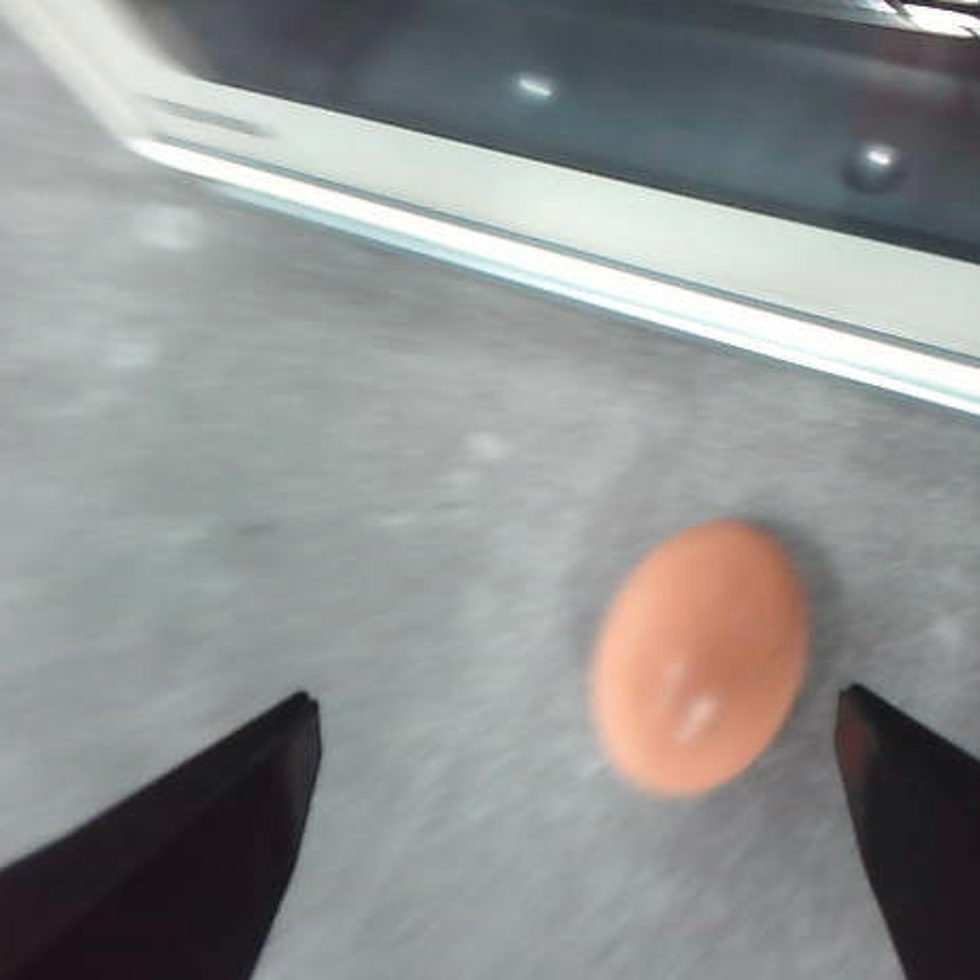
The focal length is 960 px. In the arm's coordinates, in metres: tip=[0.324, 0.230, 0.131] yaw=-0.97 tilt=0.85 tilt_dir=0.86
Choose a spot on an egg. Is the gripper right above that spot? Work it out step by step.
Egg: pixel (704, 655)
Going straight down, the gripper lands at: (704, 815)
Error right in the image: about 0.007 m
Error up in the image: about 0.026 m
Image right, in the arm's axes = (cos(yaw), sin(yaw)) = (cos(-0.97), sin(-0.97)) = (0.565, -0.825)
Image up, in the arm's axes = (-sin(yaw), cos(yaw)) = (0.825, 0.565)
Move = error right * image right + error up * image up = 0.007 * (0.565, -0.825) + 0.026 * (0.825, 0.565) = (0.025, 0.009) m
New position = tip + move = (0.324, 0.230) + (0.025, 0.009) = (0.349, 0.239) m
Distance to move = sqrt(0.025^2 + 0.009^2) = 0.027 m
Lined up (within 0.02 m)? 0.027 >= 0.02, so no
